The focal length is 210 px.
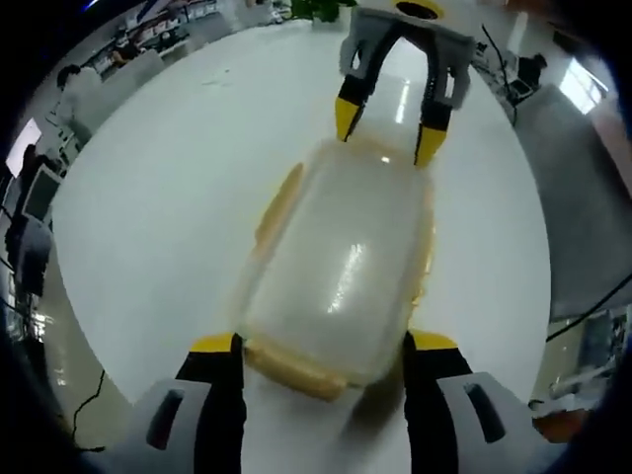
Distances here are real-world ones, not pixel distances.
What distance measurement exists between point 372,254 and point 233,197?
123 mm

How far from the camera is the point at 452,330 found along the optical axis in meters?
0.120

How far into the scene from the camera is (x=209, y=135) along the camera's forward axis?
0.676 ft

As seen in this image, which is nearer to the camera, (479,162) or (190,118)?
(479,162)

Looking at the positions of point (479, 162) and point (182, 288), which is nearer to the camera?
point (182, 288)

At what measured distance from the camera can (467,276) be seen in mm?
135

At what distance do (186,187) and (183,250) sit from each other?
7.0 centimetres

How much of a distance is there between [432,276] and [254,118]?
250mm

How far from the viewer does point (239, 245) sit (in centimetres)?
14.9

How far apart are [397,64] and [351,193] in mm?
379

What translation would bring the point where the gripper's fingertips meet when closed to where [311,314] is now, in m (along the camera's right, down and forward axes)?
(-0.004, 0.000, 0.005)

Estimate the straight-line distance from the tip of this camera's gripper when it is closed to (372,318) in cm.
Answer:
3.6

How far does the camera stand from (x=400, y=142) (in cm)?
19.2

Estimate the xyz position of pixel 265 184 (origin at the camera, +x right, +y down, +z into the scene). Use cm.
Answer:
(-4.9, -4.5, 17.1)

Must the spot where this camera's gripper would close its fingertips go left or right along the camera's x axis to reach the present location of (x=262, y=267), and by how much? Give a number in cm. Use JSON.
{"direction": "left", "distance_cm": 3.9}

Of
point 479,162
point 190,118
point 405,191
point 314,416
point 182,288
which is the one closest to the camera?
point 314,416

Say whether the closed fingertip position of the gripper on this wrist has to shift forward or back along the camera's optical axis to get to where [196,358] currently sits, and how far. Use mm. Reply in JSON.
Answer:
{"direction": "back", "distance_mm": 53}

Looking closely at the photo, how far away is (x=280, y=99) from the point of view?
0.758 feet

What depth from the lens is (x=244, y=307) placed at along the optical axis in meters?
0.130

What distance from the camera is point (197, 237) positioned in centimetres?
15.2

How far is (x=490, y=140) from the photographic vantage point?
0.208m

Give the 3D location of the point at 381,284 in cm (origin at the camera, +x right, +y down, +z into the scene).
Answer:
(4.0, 3.3, 13.6)

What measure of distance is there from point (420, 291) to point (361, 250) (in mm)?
52

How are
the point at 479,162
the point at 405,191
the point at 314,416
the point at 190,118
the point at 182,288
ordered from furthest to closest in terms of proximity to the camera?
the point at 190,118 > the point at 479,162 > the point at 405,191 > the point at 182,288 > the point at 314,416

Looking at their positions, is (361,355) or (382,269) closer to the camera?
(361,355)

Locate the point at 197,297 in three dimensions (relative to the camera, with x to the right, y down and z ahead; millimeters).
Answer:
(-93, 46, 132)

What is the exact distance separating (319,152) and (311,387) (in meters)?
0.190
